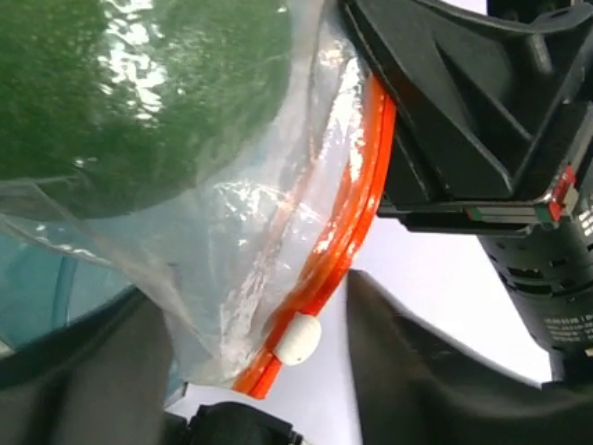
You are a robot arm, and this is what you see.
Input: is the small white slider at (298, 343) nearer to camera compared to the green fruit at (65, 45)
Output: No.
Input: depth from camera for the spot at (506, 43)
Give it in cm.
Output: 19.1 centimeters.
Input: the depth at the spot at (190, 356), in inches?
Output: 5.2 inches.
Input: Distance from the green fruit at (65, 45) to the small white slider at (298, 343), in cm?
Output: 9.1 centimeters.
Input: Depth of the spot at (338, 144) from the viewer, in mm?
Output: 147 millimeters.
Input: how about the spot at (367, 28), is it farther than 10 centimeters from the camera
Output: Yes.
